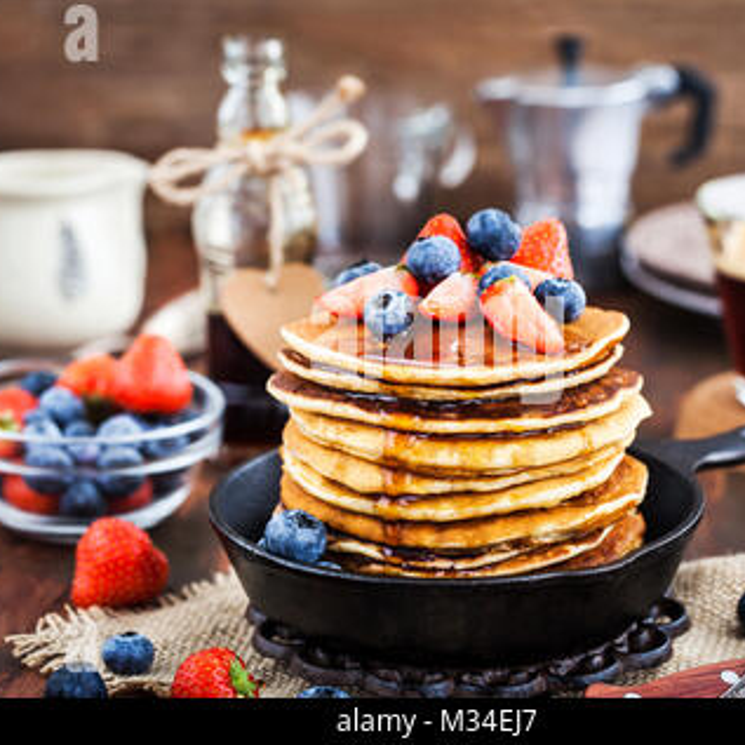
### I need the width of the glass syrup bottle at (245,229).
Approximately 48 mm.

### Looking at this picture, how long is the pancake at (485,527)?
Approximately 105 mm.

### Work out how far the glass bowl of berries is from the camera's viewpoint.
Approximately 732 mm.

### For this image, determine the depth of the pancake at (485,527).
Approximately 624 mm.

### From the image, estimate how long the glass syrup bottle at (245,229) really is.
Approximately 156 mm.

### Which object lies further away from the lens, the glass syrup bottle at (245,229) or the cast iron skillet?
The glass syrup bottle.

